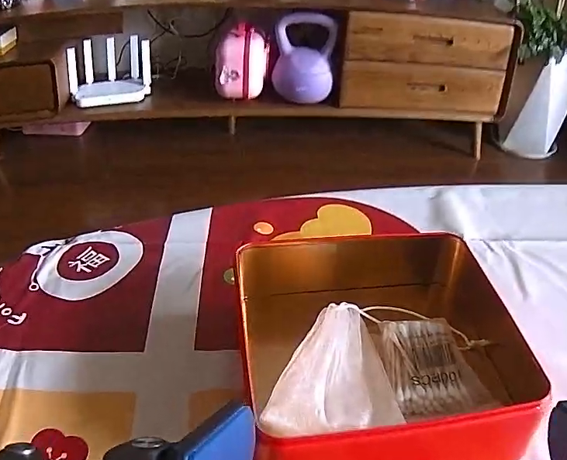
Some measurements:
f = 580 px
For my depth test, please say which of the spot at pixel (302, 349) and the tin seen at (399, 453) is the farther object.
spot at pixel (302, 349)
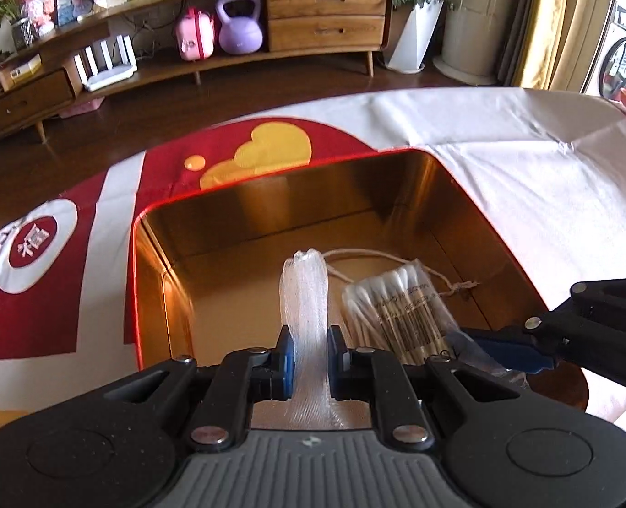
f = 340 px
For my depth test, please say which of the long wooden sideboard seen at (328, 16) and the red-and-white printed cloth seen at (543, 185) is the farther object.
long wooden sideboard
